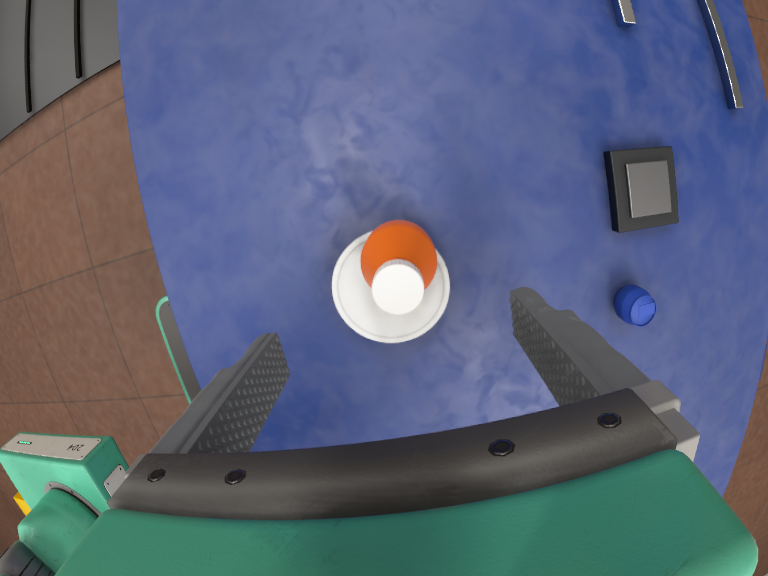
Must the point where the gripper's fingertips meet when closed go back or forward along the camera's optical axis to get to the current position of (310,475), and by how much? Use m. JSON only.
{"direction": "back", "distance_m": 0.118}

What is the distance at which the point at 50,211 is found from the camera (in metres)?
1.268

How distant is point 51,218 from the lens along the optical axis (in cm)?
127.6

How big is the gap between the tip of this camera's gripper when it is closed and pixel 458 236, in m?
0.245

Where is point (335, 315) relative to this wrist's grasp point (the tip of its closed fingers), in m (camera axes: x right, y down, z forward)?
(-0.059, 0.008, 0.251)

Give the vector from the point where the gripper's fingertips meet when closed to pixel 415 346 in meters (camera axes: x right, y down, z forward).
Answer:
(0.030, 0.043, 0.257)

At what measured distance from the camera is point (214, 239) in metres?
0.417

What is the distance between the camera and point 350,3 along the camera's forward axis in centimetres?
34.2

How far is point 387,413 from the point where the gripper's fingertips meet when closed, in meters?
0.311

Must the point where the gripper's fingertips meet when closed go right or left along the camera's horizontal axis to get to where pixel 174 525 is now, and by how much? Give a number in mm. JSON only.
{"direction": "left", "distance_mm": 42}

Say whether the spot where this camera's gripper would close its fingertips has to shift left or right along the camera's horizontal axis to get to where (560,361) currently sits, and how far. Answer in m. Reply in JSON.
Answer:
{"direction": "right", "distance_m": 0.050}

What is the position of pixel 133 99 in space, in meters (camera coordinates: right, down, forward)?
(-0.301, -0.226, 0.374)

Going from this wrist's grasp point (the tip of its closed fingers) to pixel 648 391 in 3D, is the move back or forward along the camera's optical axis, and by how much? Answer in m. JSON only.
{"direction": "back", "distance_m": 0.107}

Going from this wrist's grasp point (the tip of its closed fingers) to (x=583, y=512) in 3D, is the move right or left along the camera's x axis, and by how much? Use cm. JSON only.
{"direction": "right", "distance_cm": 2.2}

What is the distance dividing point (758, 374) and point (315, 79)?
779 millimetres

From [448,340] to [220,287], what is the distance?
0.267 m

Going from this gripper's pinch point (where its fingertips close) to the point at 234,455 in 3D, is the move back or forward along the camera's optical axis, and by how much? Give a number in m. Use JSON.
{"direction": "back", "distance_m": 0.109}

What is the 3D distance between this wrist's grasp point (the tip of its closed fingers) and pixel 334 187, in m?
0.254

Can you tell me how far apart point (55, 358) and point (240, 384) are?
6.804 ft

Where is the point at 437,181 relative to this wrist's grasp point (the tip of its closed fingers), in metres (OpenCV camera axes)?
(0.049, -0.130, 0.207)
